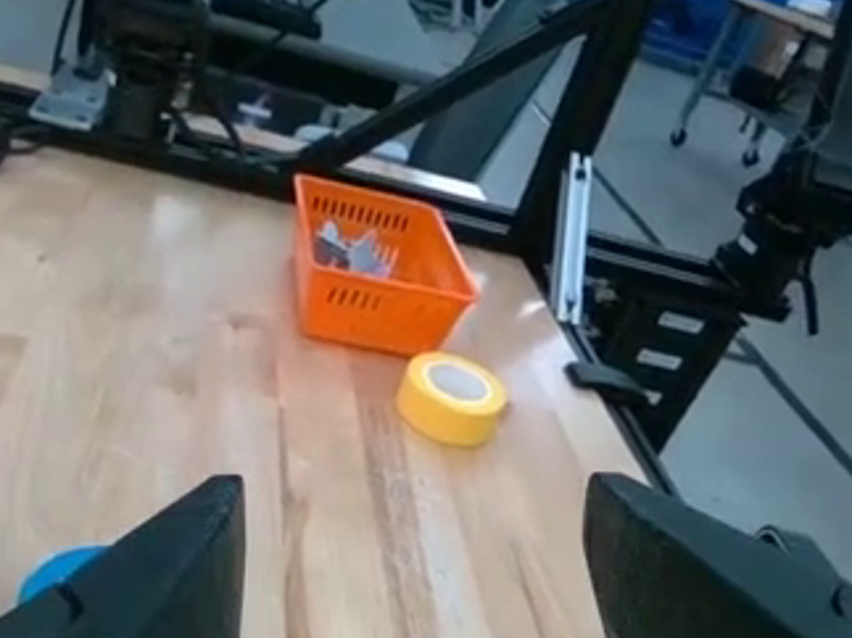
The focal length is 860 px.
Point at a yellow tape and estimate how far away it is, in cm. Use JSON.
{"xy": [452, 396], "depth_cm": 48.4}
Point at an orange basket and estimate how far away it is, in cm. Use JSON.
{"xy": [394, 315], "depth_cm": 53.5}
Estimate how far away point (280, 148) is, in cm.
76.1
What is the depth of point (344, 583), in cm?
37.2
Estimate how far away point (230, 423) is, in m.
0.448
